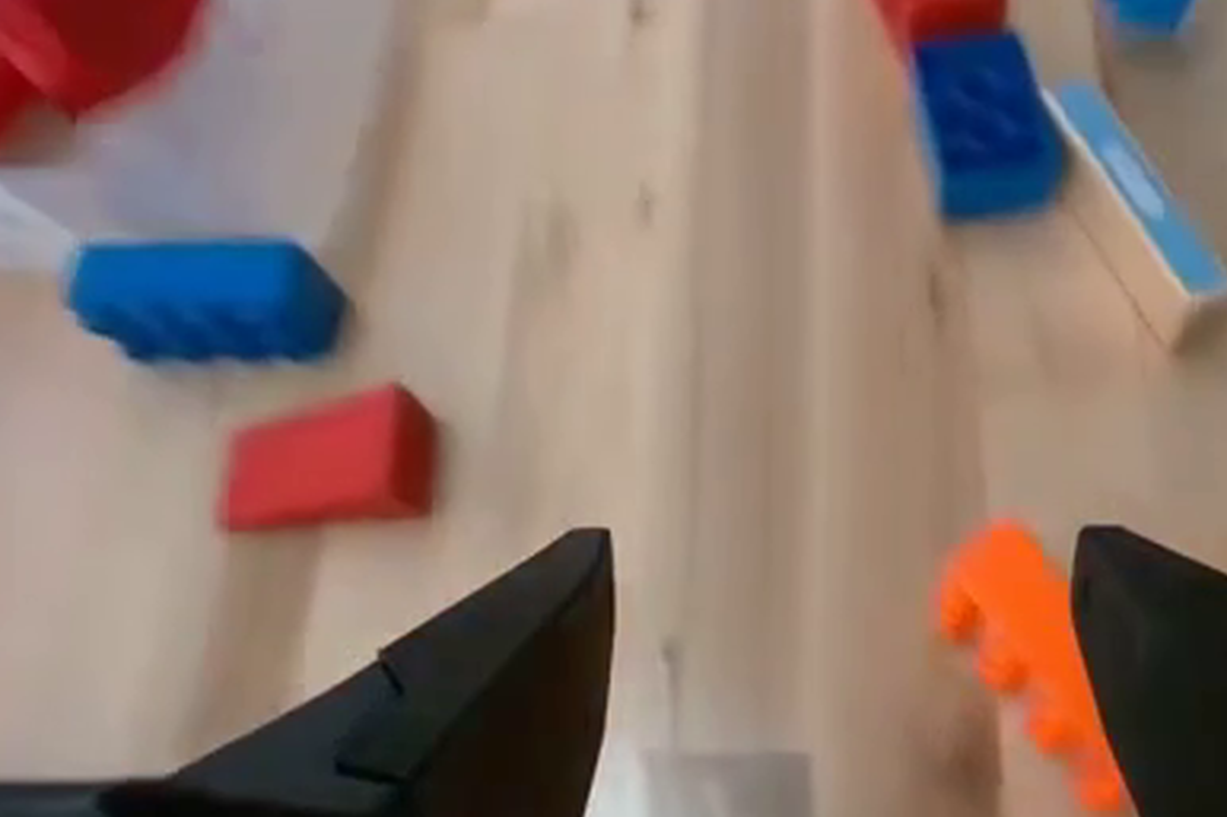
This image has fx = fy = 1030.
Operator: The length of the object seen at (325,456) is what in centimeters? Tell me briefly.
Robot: I make the object seen at (325,456) about 5.9 cm.
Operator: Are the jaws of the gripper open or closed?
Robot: The jaws of the gripper are open.
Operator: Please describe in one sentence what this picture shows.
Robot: A dark two-fingered gripper is positioned above a wooden surface on which red, blue and orange toy bricks and blocks are scattered.
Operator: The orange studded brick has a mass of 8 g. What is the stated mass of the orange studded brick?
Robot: 8 g
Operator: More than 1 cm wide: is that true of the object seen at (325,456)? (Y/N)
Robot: Y
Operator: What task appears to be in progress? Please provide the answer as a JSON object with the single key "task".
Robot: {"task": "picking up or sorting toy bricks"}
